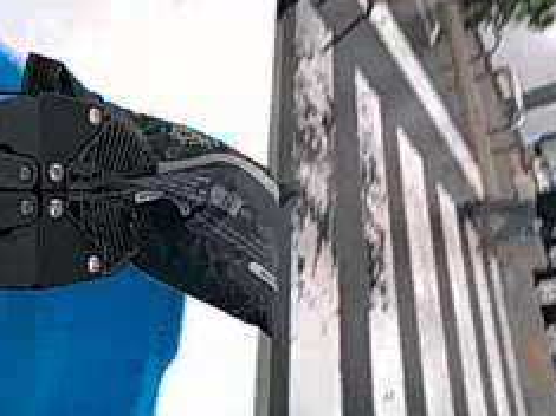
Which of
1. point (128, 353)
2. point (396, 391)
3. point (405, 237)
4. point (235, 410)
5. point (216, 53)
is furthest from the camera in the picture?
point (405, 237)

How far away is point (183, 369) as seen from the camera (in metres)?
0.394

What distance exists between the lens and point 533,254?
6.654m

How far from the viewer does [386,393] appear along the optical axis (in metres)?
2.476

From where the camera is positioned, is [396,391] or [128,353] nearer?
[128,353]

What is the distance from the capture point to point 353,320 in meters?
2.373

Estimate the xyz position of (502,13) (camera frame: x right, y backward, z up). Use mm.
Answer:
(3353, -7286, 2915)

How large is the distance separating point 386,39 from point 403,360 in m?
2.706

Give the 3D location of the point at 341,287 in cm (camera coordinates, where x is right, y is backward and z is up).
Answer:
(29.6, -235.2, -36.1)

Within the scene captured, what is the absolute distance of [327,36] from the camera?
9.934ft

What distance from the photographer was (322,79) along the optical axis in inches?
110.66

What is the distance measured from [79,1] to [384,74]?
3.701 m

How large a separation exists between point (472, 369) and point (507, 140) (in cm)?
441.3

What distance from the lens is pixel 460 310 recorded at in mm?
3942

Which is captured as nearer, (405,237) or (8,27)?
(8,27)

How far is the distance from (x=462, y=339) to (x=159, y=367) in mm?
3895

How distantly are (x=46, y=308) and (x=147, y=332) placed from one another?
6.7cm

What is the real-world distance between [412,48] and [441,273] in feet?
7.782

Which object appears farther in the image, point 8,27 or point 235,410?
point 235,410

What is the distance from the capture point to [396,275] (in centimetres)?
298.7

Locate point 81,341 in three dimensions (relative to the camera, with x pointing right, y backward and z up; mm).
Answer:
(-110, -300, -75)

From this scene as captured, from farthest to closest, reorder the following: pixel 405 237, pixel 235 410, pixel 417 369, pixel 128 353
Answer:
1. pixel 405 237
2. pixel 417 369
3. pixel 235 410
4. pixel 128 353

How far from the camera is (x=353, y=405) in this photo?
2.173m
